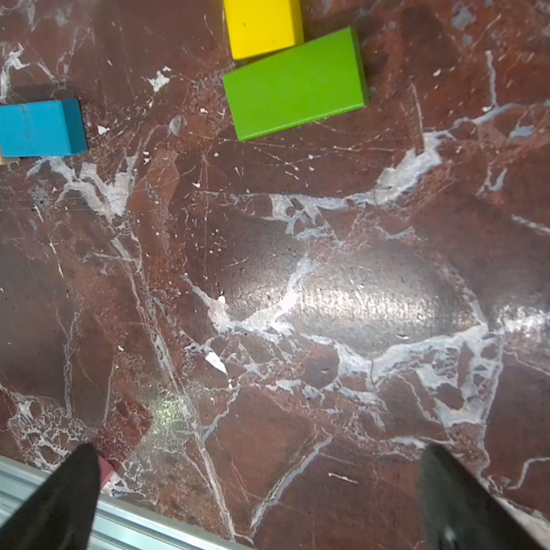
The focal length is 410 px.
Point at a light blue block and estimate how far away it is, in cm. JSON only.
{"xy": [39, 129], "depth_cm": 24.4}
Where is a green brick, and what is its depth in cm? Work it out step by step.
Location: (300, 86)
Edges: (229, 103), (362, 65)
Size in pixels = √((362 − 229)² + (103 − 65)²) = 138 px
True size ≈ 6.1 cm
Depth = focal length × true size / size in pixels = 410 × 6.1 / 138 = 18.1 cm
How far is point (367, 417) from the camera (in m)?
0.232
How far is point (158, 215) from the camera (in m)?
0.248
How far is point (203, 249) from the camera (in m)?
0.242
